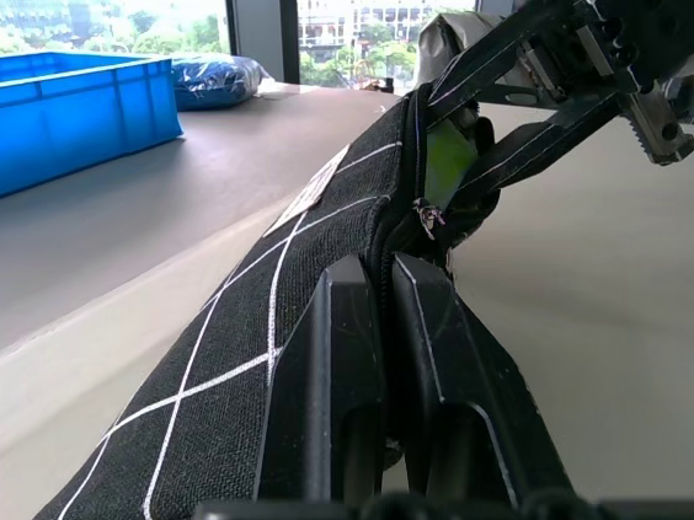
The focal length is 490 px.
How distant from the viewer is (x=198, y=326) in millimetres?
144

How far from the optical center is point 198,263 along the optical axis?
0.892 ft

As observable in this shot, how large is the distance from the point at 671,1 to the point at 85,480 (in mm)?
220

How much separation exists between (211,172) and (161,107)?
142 mm

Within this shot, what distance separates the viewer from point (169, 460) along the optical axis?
0.356 ft

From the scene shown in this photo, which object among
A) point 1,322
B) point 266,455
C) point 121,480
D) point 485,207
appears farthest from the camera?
point 1,322

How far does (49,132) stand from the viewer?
40.5 centimetres

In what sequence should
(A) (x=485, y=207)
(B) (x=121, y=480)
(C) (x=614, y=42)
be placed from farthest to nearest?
(A) (x=485, y=207) > (C) (x=614, y=42) > (B) (x=121, y=480)

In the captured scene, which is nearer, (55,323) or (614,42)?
(614,42)

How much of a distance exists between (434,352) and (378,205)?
0.202ft

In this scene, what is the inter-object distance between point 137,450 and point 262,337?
0.043 m

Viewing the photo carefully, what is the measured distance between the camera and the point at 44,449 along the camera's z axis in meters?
0.157

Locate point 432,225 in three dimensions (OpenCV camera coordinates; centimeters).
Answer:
(2.3, -0.9, 13.0)

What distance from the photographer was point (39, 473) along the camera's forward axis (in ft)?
0.486

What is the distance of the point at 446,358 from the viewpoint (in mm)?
66

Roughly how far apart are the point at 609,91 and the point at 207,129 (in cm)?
47.2

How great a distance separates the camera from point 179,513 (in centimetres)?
9.6

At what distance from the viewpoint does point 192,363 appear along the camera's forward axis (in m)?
0.129

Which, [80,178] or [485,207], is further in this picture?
[80,178]

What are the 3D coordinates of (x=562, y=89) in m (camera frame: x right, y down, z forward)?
(0.076, -0.061, 0.172)

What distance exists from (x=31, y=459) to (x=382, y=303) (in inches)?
5.35

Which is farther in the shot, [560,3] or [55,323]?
[55,323]

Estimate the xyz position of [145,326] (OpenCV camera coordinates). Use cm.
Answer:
(-9.1, 3.0, 21.9)
